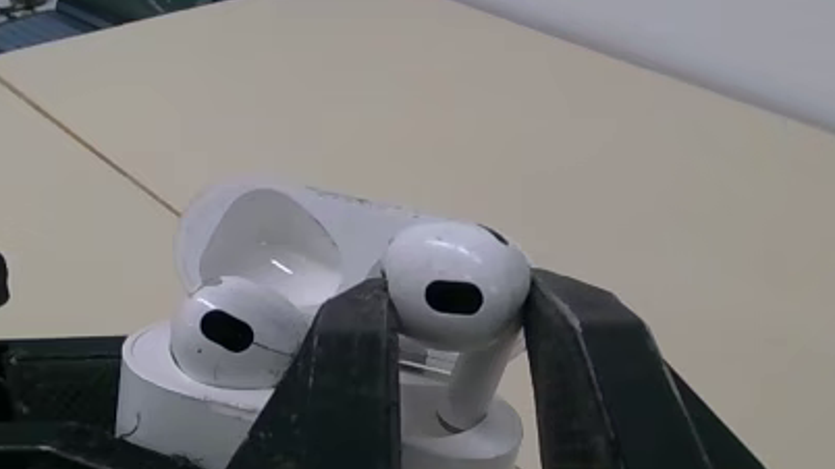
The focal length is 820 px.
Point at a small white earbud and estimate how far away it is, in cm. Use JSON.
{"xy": [237, 333], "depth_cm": 10.4}
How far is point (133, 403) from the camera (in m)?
0.104
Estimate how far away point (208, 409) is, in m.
0.100
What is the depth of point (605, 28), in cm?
68.2
